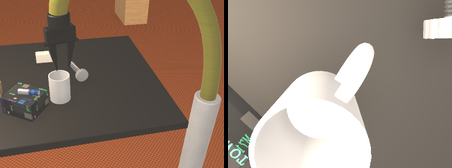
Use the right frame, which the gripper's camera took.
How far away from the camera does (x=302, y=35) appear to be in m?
0.198

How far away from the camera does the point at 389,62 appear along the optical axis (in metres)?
0.205

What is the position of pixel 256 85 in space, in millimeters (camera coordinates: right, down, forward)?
(-78, 2, 207)

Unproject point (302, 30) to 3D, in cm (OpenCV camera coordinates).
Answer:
(-3.3, -4.6, 19.8)

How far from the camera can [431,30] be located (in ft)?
0.555

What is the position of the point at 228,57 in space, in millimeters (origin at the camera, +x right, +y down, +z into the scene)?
(-100, -24, 201)

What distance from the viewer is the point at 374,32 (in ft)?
0.654

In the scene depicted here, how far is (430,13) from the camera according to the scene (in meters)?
0.197

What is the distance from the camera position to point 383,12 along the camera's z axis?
196 millimetres

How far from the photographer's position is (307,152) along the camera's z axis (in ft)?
0.611

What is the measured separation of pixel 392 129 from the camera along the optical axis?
22.0 cm

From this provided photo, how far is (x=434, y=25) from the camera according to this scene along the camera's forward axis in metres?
0.167
